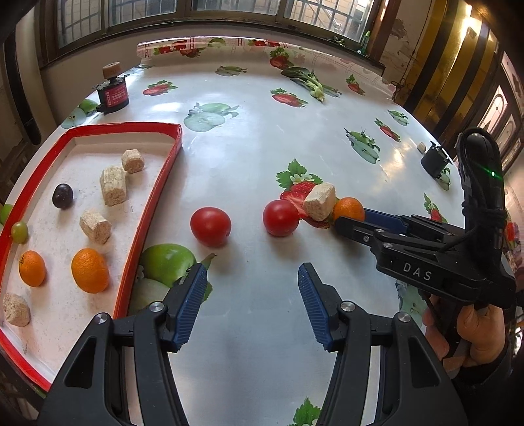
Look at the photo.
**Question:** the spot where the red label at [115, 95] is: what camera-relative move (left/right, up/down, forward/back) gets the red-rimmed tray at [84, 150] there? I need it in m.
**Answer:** right 0.001, up 0.118, forward 0.043

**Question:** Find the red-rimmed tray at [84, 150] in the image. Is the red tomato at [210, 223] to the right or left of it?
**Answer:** right

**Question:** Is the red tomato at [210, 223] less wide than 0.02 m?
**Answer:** Nope

